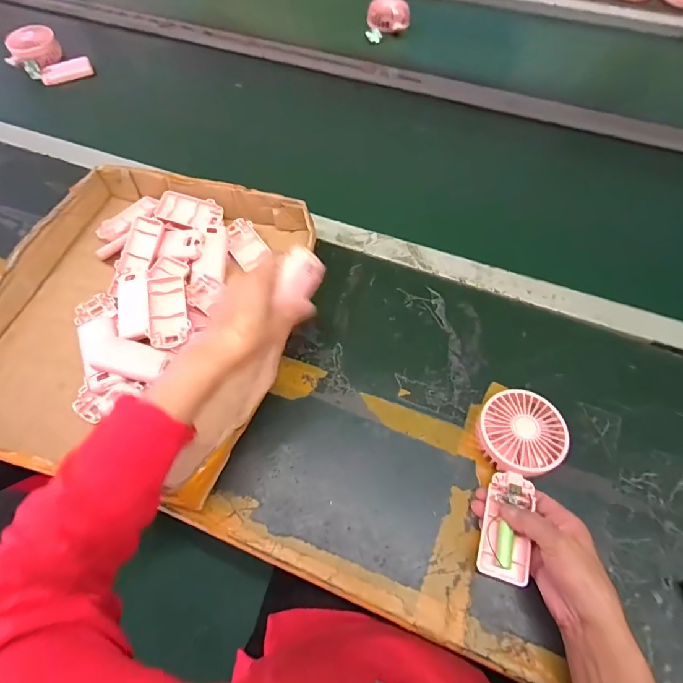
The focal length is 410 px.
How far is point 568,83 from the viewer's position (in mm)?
1060

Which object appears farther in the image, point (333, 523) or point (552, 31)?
point (552, 31)

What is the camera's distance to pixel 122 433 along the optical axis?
311 mm

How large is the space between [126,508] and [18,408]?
0.292 metres

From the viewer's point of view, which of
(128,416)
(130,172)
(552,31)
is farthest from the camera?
(552,31)

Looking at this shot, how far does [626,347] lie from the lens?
506 mm

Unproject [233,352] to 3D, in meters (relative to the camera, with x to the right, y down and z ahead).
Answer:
(-0.089, 0.009, 0.338)

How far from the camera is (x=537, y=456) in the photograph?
16.19 inches

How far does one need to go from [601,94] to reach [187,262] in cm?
114.4

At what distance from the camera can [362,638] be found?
0.398 m

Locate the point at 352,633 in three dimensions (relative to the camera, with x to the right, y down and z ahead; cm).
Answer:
(1.1, 29.1, 40.9)

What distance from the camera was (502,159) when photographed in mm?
790

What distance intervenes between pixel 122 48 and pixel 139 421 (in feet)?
2.865

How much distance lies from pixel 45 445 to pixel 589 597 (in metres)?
0.571

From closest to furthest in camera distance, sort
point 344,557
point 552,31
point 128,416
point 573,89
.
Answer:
point 128,416
point 344,557
point 552,31
point 573,89

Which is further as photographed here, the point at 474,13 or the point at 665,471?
the point at 474,13

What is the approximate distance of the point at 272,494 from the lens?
0.440 metres

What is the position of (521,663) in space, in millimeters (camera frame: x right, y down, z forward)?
(159, 285, 363)

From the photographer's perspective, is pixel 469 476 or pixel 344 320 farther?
pixel 344 320

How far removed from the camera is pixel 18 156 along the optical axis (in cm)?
68.1

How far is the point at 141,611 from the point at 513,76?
4.763 feet

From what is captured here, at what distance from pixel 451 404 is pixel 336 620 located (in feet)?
0.868

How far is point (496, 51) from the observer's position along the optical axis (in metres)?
1.040
